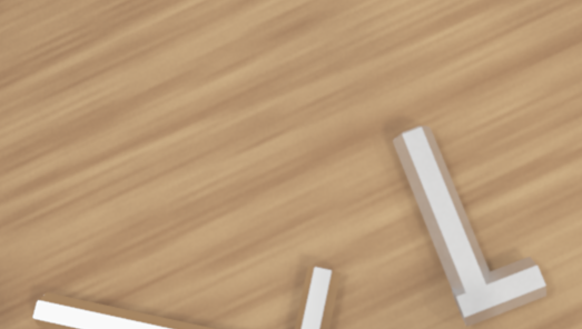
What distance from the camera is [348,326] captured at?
0.545ft

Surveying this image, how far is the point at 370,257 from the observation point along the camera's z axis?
0.551ft

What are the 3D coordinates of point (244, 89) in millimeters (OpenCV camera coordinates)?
(-11, -18, 179)

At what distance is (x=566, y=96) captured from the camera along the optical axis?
16.8 centimetres

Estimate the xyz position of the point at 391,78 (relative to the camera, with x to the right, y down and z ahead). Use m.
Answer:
(0.023, -0.020, 0.174)

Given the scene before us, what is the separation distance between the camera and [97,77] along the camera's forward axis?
184 millimetres

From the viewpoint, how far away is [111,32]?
0.186 meters

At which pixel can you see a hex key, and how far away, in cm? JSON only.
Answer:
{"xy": [459, 237], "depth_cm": 15.8}

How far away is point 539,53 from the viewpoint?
0.171 m

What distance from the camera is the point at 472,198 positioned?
16.7cm

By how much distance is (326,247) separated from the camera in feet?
0.557
